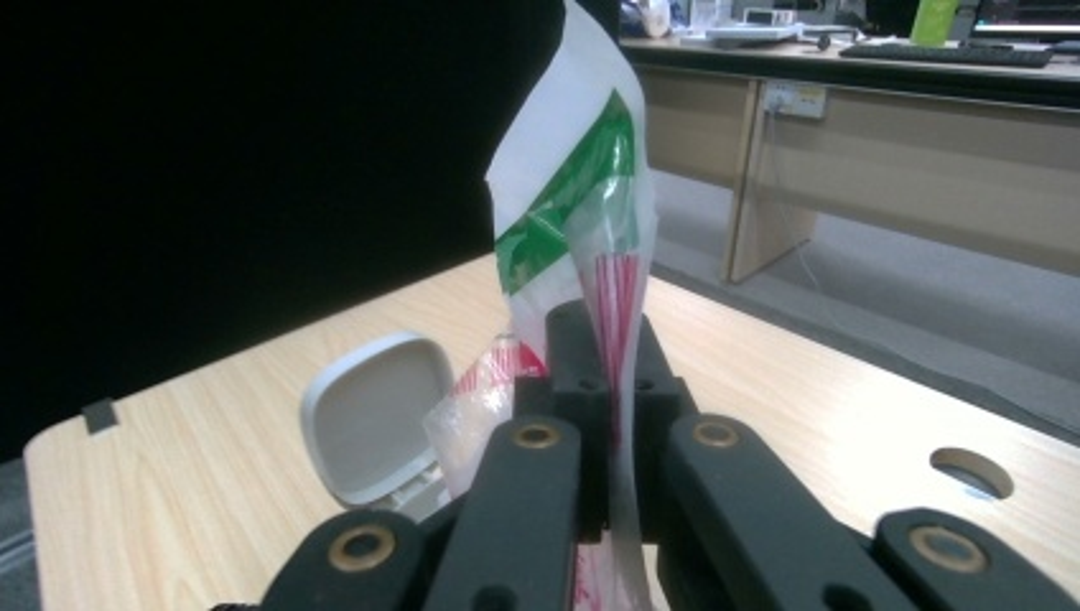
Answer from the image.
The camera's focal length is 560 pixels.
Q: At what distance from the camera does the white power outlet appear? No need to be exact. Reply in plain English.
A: Depth: 61 inches.
